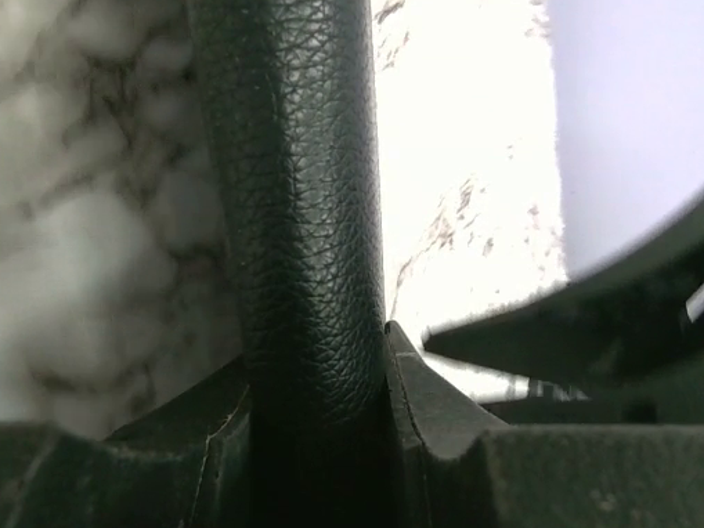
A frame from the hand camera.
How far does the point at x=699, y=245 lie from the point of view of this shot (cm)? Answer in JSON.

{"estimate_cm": 15.9}

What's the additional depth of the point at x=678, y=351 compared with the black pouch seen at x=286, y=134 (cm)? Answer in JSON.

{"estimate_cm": 9.5}

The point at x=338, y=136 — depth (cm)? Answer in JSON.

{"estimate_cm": 8.8}

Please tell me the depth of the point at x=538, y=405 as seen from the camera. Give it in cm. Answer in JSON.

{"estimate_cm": 16.6}

